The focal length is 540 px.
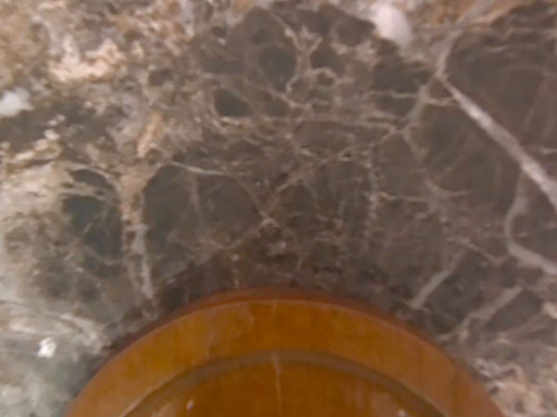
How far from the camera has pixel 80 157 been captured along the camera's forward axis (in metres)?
0.114

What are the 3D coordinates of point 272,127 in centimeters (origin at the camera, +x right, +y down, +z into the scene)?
(-0.2, -1.6, 11.5)

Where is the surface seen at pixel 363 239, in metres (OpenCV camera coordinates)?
(0.017, 0.006, 0.117)

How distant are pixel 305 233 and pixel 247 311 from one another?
2.1 cm

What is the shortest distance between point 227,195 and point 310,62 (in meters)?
0.031

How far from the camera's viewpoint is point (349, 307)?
107 mm

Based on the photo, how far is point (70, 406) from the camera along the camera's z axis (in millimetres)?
108

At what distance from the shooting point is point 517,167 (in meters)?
0.116

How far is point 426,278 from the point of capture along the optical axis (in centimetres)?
11.8

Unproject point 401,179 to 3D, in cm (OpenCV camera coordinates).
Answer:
(2.5, -0.5, 11.6)

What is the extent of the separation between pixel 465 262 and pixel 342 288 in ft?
0.084

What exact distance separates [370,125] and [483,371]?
0.054 meters

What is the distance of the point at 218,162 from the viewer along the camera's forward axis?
115 mm

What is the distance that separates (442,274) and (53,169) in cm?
8.6

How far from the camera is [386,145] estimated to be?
0.115 metres

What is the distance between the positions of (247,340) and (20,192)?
2.29 inches

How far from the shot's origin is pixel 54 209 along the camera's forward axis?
115 mm

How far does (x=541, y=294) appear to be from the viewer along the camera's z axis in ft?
0.389
